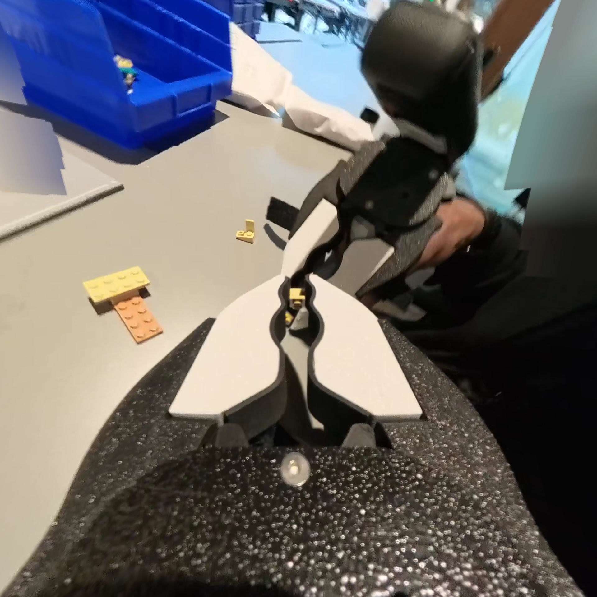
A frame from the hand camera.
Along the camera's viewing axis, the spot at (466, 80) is 3.9 in out.
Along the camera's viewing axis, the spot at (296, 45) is 42.7 in out.
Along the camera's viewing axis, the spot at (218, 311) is 7.5 in out.
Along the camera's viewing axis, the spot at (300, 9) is 146.9 in out.
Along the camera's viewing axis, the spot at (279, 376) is 2.8 in out.
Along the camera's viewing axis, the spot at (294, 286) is 7.8 in out.
